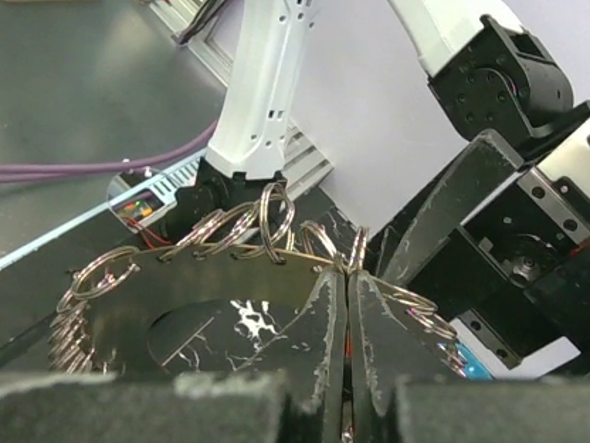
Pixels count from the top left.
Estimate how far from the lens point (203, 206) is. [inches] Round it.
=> Somewhere near 22 inches.
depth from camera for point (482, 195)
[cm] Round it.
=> 23 centimetres.
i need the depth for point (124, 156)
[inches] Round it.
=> Estimated at 27 inches.
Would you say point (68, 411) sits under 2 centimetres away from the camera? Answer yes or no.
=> no
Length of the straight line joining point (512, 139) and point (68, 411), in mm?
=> Close to 308 millimetres.
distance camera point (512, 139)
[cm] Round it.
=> Looks like 30 centimetres.
